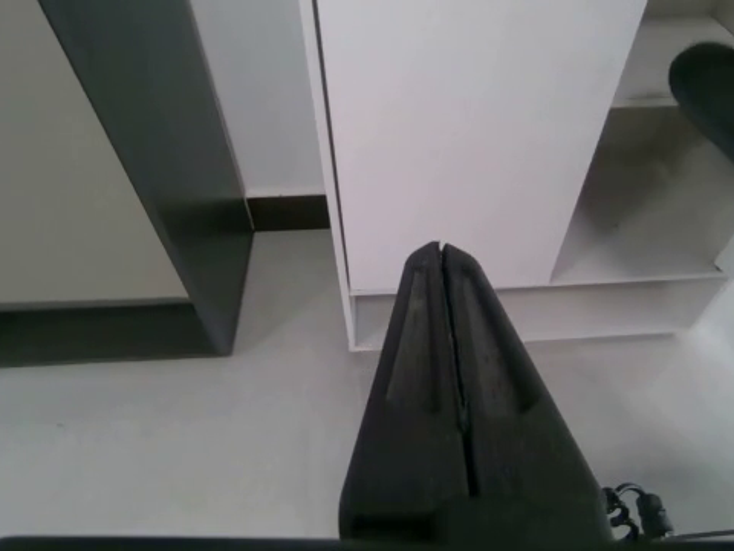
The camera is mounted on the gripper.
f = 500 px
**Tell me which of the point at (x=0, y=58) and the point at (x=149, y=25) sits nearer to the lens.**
The point at (x=0, y=58)

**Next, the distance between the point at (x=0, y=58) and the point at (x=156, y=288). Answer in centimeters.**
Around 28.7 cm

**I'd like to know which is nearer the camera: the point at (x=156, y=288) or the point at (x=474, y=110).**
The point at (x=474, y=110)

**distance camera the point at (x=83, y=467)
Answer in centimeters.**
Around 66.7 cm

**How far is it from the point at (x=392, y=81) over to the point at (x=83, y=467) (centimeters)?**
Around 61.7 cm

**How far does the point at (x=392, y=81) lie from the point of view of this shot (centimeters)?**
Around 43.5 cm

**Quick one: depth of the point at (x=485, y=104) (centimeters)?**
Around 44.7 cm

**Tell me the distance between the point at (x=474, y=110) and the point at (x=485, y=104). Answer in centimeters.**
Around 1.1 cm

